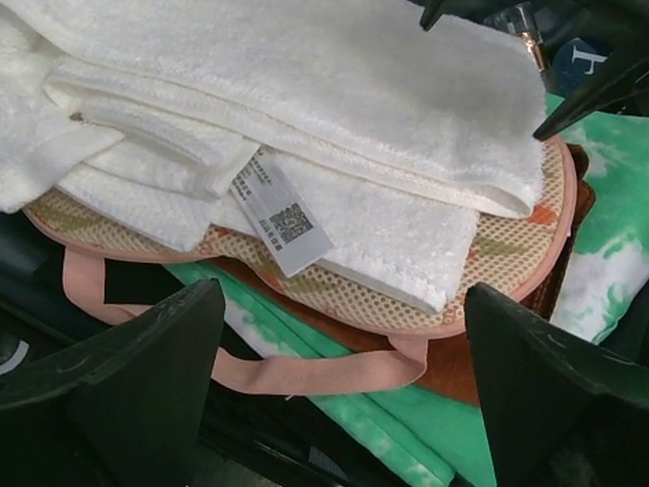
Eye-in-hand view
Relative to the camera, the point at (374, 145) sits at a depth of 26.1 cm.
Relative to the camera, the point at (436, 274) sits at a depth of 24.5 cm.
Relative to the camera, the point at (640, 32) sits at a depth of 21.7 cm.
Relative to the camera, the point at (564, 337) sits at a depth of 10.0 cm.
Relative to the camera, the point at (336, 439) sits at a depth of 28.9 cm.
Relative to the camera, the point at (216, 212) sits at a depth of 25.0 cm.
